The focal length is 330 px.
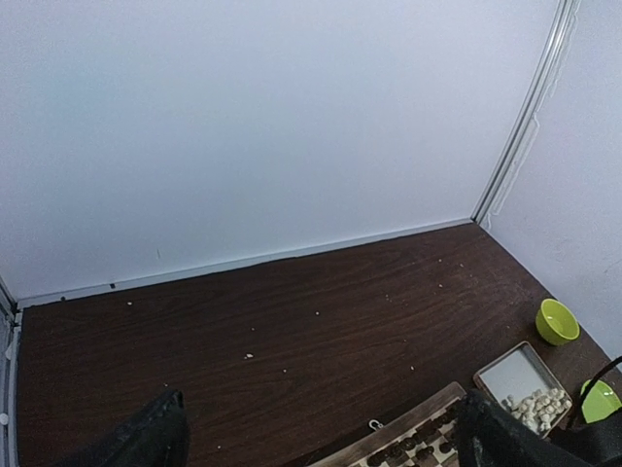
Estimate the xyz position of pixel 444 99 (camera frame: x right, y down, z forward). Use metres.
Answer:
(0.253, -0.291, 0.590)

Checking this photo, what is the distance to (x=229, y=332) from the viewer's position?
18.39 inches

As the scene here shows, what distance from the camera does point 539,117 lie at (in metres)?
0.71

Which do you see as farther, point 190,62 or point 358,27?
point 358,27

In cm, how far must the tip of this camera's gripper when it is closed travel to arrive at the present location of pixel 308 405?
35.1

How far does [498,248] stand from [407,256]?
0.32 meters

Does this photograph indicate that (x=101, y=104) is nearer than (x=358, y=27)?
Yes

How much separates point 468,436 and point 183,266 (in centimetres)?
55.1

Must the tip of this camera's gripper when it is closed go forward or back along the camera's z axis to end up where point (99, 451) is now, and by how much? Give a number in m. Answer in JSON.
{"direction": "back", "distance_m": 0.039}

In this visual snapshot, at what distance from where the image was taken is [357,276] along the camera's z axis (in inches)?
24.34

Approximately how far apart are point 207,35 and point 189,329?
1.346 ft

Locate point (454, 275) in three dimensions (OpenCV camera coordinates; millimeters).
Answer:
(298, 72, 682)

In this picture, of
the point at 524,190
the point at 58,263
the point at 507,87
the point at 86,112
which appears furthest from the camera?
the point at 524,190

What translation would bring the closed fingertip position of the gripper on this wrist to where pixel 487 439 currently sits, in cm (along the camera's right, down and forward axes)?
(4.5, 0.1, -2.2)

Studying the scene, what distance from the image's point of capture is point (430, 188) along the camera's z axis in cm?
74.6

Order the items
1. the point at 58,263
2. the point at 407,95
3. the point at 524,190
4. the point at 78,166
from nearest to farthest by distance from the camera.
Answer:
the point at 78,166 → the point at 58,263 → the point at 407,95 → the point at 524,190

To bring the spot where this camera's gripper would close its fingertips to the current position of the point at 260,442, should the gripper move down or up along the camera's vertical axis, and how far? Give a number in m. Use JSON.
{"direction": "down", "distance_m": 0.192}

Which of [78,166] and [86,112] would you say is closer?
[86,112]

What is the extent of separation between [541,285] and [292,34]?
2.656 ft

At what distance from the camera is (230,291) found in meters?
0.53

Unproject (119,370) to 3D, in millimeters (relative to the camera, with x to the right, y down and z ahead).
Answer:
(-278, 175, 372)

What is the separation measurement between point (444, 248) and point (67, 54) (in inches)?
31.87

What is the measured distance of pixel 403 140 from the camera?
0.61 metres

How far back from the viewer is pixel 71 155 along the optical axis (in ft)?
1.12

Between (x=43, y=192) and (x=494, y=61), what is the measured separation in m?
0.88

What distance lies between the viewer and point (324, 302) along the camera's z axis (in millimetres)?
554

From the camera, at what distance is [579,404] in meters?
0.44
